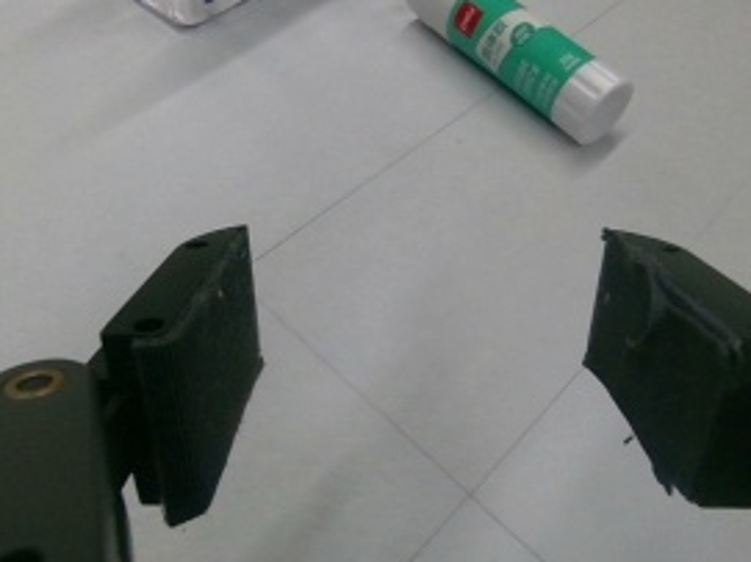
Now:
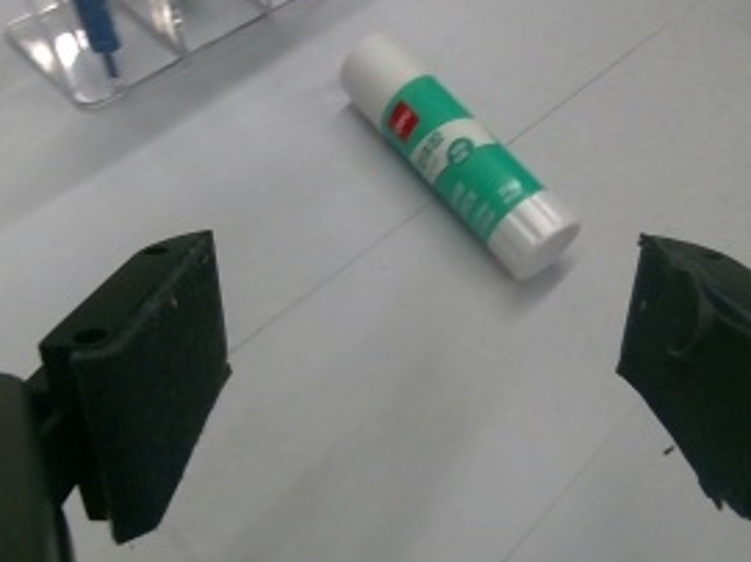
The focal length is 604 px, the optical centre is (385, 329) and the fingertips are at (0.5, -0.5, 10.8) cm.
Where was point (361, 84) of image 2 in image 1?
[425, 0]
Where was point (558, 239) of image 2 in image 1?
[615, 97]
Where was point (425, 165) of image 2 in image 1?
[490, 52]
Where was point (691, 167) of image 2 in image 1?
[720, 61]
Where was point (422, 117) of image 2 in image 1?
[486, 11]
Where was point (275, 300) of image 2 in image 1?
[364, 167]
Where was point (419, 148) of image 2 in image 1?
[484, 38]
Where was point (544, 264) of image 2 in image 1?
[602, 131]
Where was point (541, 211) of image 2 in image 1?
[600, 73]
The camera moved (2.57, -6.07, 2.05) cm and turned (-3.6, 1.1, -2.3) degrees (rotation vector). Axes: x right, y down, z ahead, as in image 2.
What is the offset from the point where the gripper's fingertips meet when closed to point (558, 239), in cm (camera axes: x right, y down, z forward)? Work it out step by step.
Match in image 1: (615, 97)
Lens distortion: small
Corrected for the turn = (615, 97) rotated by (3.6, -1.1, 2.3) degrees = (618, 64)
Disparity in y = 64 - 239 = -175 px
Pixels from centre = 64 - 329 = -265 px
Depth = (focal length * move down - pixels from centre * move ahead) / disparity = (604 * (-6.07) - (-265) * 2.05) / (-175) = (-3666.28 - (-543.25)) / (-175) = -3123.03 / (-175) = 17.8 cm
Right of the camera = (x - centre x) * depth / focal length = (558 - 385) * 17.8 / 604 = 5.1 cm
Down from the camera = (y - centre y) * depth / focal length = (239 - 329) * 17.8 / 604 = -2.7 cm
Offset = (right, down, depth) - fingertips = (5.1, -2.7, 17.8) - (0.5, -0.5, 10.8) = (4.6, -2.2, 7.0) cm
Between the fingers? no
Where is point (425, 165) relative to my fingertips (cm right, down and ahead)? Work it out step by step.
Match in image 1: (490, 52)
Lens distortion: small
Corrected for the turn = (490, 52) rotated by (3.6, -1.1, 2.3) degrees = (493, 10)
Disparity in y = 10 - 165 = -155 px
Pixels from centre = 10 - 329 = -319 px
Depth = (focal length * move down - pixels from centre * move ahead) / disparity = (604 * (-6.07) - (-319) * 2.05) / (-155) = (-3666.28 - (-653.95)) / (-155) = -3012.33 / (-155) = 19.4 cm
Right of the camera = (x - centre x) * depth / focal length = (425 - 385) * 19.4 / 604 = 1.3 cm
Down from the camera = (y - centre y) * depth / focal length = (165 - 329) * 19.4 / 604 = -5.3 cm
Offset = (right, down, depth) - fingertips = (1.3, -5.3, 19.4) - (0.5, -0.5, 10.8) = (0.8, -4.8, 8.6) cm
Between the fingers? no
